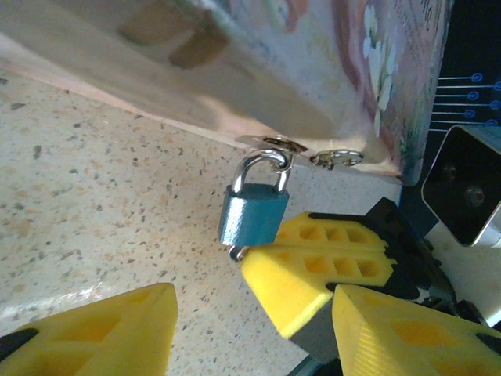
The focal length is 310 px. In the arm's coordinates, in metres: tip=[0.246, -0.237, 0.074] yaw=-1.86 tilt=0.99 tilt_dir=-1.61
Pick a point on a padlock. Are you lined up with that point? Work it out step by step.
Padlock: pixel (253, 211)
Spot straight below the gripper: (129, 246)
Offset right in the picture ≈ 0.022 m
Offset up in the picture ≈ 0.019 m
Picture right, in the arm's axes = (cos(yaw), sin(yaw)) = (cos(-1.86), sin(-1.86)) = (-0.285, -0.958)
Picture up, in the arm's axes = (-sin(yaw), cos(yaw)) = (0.958, -0.285)
Move = offset right * picture right + offset up * picture up = 0.022 * (-0.285, -0.958) + 0.019 * (0.958, -0.285) = (0.012, -0.026) m
Goal = tip + move = (0.246, -0.237) + (0.012, -0.026) = (0.258, -0.263) m
Distance to move = sqrt(0.012^2 + (-0.026)^2) = 0.029 m
Lined up (within 0.02 m)? 0.029 >= 0.02, so no
